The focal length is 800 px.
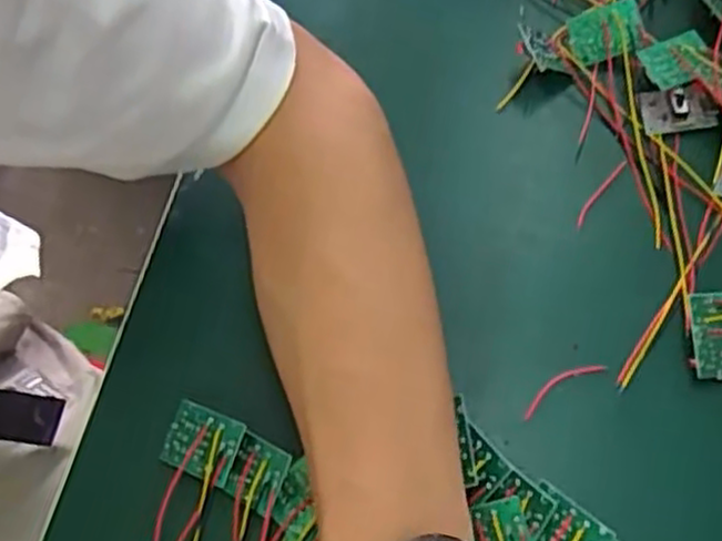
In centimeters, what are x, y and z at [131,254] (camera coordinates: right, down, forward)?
(-34.3, -2.4, 121.3)

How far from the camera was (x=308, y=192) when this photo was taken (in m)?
0.30

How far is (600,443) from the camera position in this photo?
0.35 metres

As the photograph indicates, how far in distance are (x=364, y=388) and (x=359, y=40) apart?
9.69 inches

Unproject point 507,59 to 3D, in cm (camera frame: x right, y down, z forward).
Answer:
(7.8, -11.3, 42.6)

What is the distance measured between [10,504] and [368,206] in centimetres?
24.2

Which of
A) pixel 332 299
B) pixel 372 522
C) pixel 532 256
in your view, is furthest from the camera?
pixel 532 256

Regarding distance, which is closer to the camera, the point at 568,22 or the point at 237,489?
the point at 237,489

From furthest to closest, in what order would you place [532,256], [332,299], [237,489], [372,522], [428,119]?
[428,119] → [532,256] → [237,489] → [332,299] → [372,522]

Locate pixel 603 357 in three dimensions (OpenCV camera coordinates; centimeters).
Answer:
(10.5, 3.8, 34.3)

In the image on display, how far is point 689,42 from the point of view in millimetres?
400

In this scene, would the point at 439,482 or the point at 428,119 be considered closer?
the point at 439,482

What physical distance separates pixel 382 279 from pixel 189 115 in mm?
96

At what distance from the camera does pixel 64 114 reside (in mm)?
292

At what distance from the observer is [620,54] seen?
0.41 metres

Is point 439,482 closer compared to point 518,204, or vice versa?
point 439,482

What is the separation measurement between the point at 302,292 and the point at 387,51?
0.20 meters

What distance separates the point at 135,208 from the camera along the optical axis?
1197mm

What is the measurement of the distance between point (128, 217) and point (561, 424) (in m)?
0.97

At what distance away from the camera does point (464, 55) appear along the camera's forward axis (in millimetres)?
435

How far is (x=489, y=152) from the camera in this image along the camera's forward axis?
40.4 centimetres

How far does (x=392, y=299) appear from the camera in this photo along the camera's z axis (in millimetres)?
282

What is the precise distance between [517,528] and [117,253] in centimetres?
100.9
